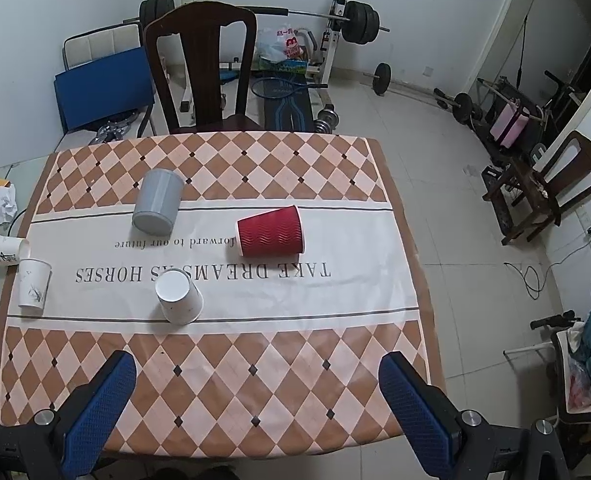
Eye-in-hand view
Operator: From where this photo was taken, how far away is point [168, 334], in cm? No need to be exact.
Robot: 44
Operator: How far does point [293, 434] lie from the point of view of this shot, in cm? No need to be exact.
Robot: 39
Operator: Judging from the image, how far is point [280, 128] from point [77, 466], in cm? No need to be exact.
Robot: 176
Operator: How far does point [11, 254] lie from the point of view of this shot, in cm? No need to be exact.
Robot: 40
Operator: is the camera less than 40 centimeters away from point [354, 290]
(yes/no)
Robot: no
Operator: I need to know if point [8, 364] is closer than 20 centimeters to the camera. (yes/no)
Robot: no
